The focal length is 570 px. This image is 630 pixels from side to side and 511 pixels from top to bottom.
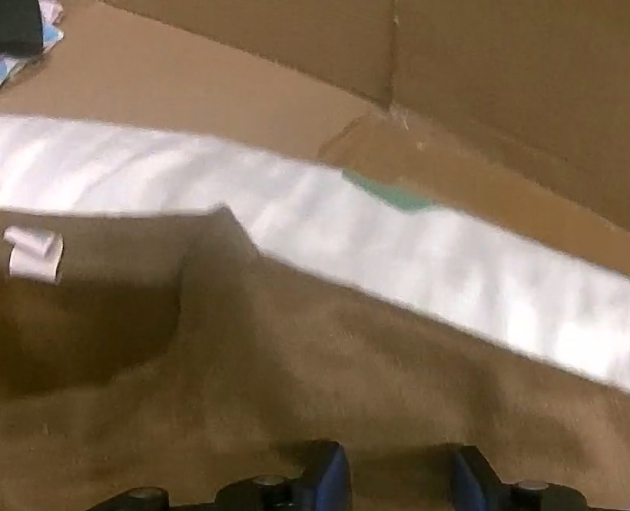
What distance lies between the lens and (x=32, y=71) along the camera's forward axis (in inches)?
14.62

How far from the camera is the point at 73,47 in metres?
0.384

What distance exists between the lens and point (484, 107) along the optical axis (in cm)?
25.4

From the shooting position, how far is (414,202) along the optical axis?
0.719ft

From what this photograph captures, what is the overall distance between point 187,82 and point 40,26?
16.1 centimetres

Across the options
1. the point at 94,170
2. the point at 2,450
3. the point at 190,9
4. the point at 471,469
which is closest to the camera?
the point at 471,469

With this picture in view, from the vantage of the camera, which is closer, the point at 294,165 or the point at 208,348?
the point at 208,348

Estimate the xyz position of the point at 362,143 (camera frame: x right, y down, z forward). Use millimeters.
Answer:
(22, -55, 276)

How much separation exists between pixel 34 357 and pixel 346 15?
0.718 ft

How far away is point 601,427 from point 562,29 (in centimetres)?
15.3

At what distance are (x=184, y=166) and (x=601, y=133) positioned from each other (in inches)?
6.97

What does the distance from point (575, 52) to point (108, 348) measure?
8.17 inches

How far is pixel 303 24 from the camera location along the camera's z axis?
0.305 metres

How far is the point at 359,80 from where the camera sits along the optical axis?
11.90 inches

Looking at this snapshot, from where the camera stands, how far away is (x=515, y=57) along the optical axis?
0.226m

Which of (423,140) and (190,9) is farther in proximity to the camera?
(190,9)

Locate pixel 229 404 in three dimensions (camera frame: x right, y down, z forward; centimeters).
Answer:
(-2.7, 4.4, 16.7)

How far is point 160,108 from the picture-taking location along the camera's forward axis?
1.029ft

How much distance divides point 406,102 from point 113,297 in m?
0.176

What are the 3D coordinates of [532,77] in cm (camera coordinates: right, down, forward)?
(9.1, -7.9, 22.5)

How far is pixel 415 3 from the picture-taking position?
247 millimetres

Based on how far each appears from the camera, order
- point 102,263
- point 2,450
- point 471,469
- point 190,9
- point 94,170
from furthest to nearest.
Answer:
point 190,9
point 94,170
point 102,263
point 2,450
point 471,469

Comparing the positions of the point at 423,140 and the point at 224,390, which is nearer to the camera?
the point at 224,390
